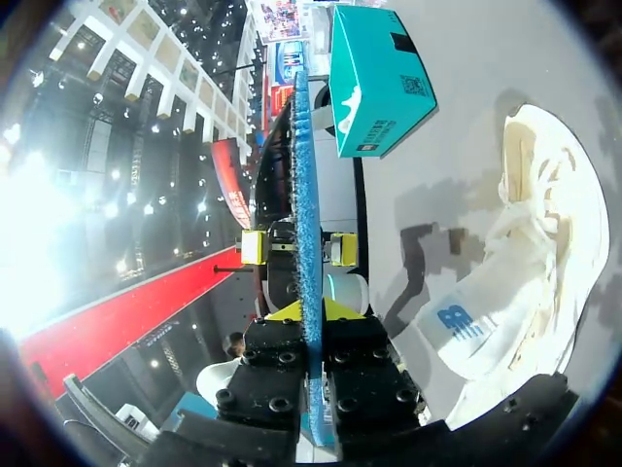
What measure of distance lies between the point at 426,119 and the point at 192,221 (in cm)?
622.1

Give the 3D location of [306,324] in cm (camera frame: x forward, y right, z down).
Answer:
(7.2, -0.3, 3.8)

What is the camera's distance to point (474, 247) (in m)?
0.228

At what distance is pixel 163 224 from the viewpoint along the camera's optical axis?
13.652ft

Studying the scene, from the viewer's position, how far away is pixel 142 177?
3401mm

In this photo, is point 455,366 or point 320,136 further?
point 320,136

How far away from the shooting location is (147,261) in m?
3.518

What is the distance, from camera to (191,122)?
4777mm

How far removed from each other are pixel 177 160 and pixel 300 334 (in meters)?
6.121

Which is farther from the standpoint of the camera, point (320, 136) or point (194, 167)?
point (194, 167)

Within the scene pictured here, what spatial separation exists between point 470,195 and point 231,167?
20.461ft

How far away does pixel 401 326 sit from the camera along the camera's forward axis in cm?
50.8

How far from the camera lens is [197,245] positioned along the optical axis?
5408 millimetres

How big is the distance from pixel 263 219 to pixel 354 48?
2476 mm

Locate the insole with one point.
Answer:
[308,165]

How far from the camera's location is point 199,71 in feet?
14.763

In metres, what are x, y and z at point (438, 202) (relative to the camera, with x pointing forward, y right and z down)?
(0.323, 0.222, -0.038)
